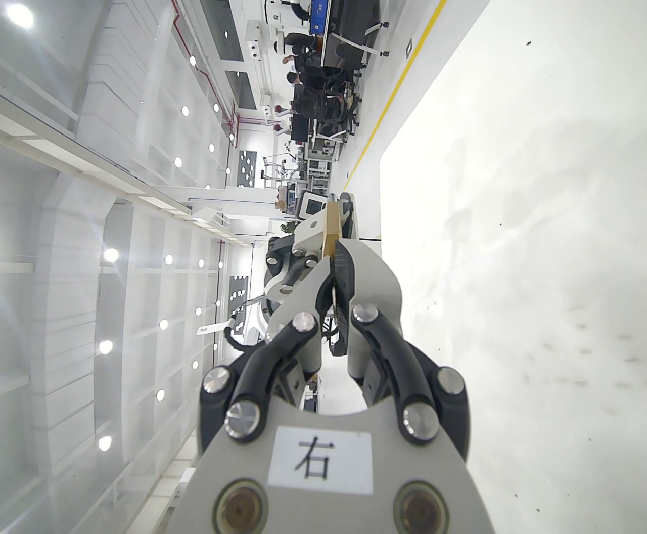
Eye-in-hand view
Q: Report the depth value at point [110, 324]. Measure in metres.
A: 3.408 m
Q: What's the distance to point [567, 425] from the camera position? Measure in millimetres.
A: 163 mm
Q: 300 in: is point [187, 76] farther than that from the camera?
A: No
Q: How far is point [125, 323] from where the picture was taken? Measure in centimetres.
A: 368.6 cm
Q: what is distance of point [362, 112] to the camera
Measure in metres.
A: 3.758 m
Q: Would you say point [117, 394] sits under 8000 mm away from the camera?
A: Yes
